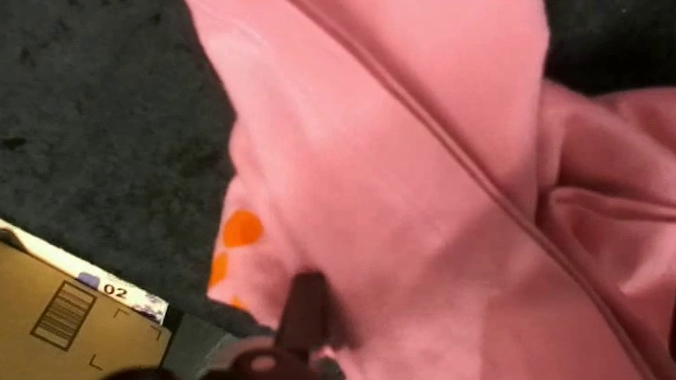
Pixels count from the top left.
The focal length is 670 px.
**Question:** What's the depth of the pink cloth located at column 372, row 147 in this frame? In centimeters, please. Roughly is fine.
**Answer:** 17 centimeters

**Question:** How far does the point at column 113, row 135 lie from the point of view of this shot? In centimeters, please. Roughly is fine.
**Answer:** 22 centimeters

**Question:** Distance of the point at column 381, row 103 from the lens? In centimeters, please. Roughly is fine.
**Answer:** 17 centimeters

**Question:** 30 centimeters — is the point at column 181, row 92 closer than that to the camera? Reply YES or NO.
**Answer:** YES

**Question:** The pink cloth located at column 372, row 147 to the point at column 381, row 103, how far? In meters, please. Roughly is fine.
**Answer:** 0.01 meters

